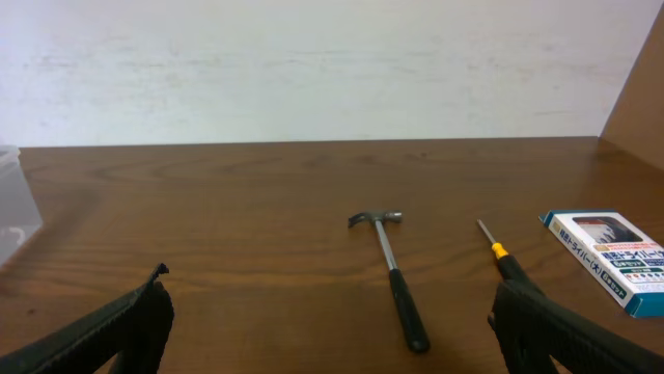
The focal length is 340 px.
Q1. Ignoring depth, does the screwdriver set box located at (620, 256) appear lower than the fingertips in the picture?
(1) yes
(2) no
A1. 2

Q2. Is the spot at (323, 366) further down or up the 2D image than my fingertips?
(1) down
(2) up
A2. 1

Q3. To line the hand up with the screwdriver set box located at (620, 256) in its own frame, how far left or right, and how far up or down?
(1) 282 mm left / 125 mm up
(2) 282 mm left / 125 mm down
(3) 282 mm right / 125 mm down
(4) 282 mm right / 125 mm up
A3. 3

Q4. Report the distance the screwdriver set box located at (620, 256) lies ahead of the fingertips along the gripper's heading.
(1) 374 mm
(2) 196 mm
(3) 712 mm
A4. 2

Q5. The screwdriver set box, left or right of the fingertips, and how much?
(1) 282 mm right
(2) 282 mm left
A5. 1

